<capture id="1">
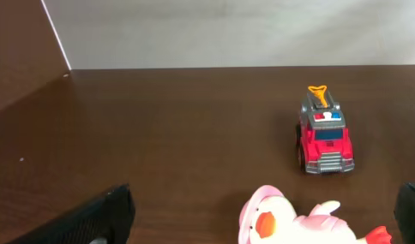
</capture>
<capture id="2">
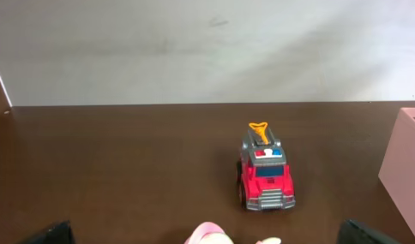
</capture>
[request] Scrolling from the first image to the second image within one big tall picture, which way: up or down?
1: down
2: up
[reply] 2
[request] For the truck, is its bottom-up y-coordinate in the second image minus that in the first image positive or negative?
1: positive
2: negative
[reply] 2
